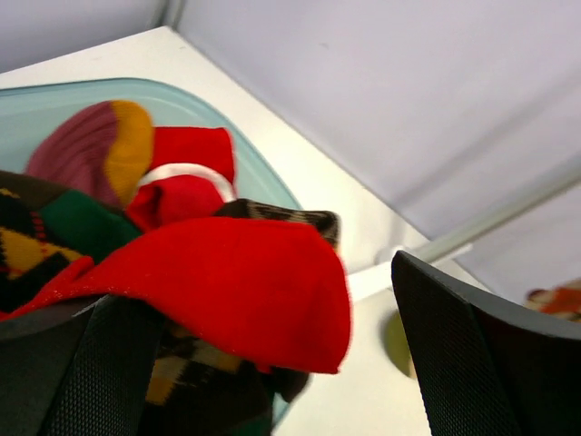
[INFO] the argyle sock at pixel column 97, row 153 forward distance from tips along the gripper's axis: 9.3 cm
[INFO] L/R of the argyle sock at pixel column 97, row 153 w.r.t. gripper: left
